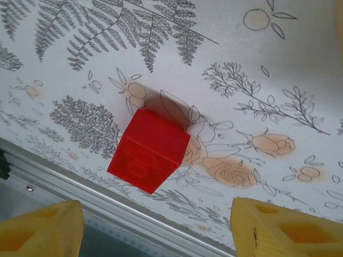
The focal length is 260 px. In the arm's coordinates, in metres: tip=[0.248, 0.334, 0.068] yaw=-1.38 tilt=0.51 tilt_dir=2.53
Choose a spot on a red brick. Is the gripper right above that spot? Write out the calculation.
Red brick: at (148, 149)
Spot straight below the gripper: (195, 112)
Error right in the image ≈ -0.016 m
Error up in the image ≈ -0.009 m
Image right, in the arm's axes = (cos(yaw), sin(yaw)) = (cos(-1.38), sin(-1.38)) = (0.190, -0.982)
Image up, in the arm's axes = (-sin(yaw), cos(yaw)) = (0.982, 0.190)
Move = error right × image right + error up × image up = -0.016 × (0.190, -0.982) + (-0.009) × (0.982, 0.190) = (-0.012, 0.014) m
Target = tip + move = (0.248, 0.334) + (-0.012, 0.014) = (0.236, 0.348) m
Distance to move = √((-0.012)² + 0.014²) = 0.018 m
Lined up (within 0.02 m)? 0.018 < 0.02, so yes
